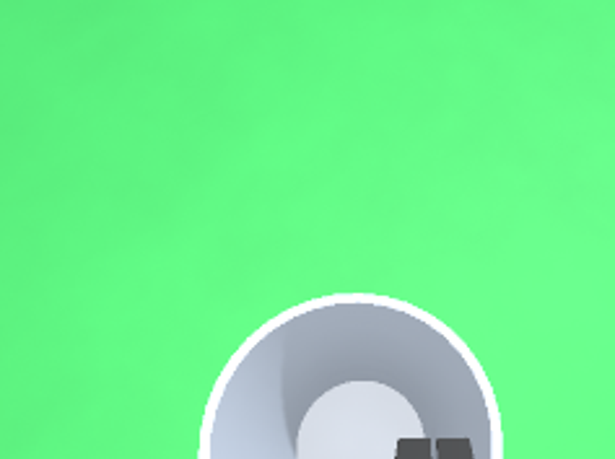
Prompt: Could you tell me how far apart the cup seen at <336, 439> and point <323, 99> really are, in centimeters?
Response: roughly 17.6 cm

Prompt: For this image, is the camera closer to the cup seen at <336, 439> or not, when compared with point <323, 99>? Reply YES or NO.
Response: YES

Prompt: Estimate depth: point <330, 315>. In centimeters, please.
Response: About 17.3 cm from the camera.

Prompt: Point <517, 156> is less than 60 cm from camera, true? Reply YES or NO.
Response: YES

